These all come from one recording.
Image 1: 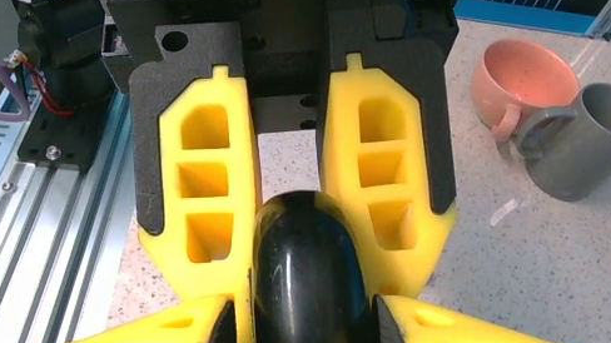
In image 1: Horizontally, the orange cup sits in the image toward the right.
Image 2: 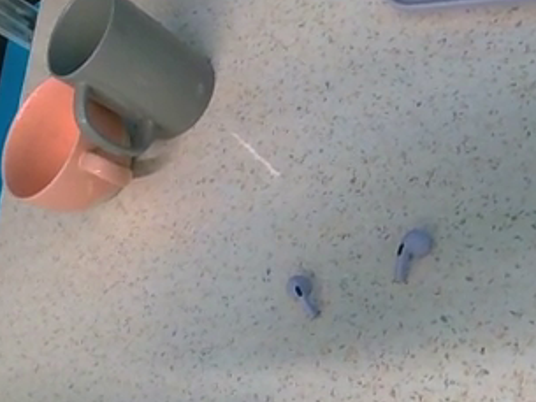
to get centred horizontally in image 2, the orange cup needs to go right.
